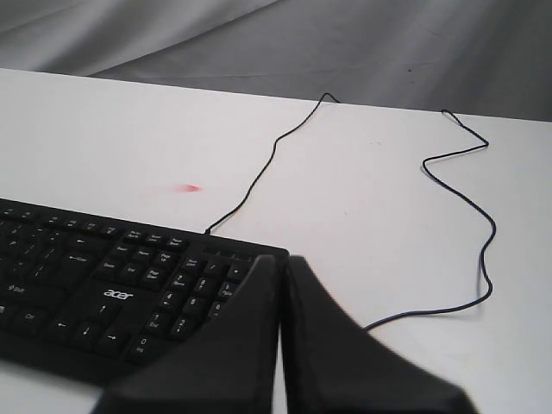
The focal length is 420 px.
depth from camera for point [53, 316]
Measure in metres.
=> around 0.302 m
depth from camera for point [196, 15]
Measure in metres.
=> around 1.147 m
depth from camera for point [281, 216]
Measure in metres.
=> around 0.434 m
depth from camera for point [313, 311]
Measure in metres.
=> around 0.084 m
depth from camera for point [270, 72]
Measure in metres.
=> around 1.206 m
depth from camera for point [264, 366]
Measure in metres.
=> around 0.063 m
